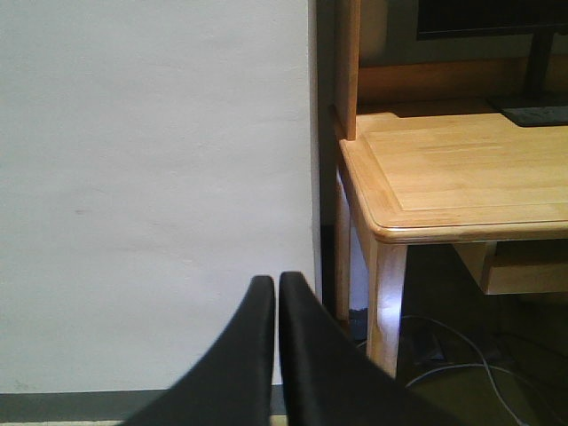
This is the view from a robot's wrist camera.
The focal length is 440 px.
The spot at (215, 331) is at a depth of 98.6cm.
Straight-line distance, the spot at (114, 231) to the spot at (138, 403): 46.2cm.
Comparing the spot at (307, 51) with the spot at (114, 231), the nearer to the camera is the spot at (307, 51).
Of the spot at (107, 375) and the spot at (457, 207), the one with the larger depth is the spot at (107, 375).
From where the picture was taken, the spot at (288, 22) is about 69.4cm away.
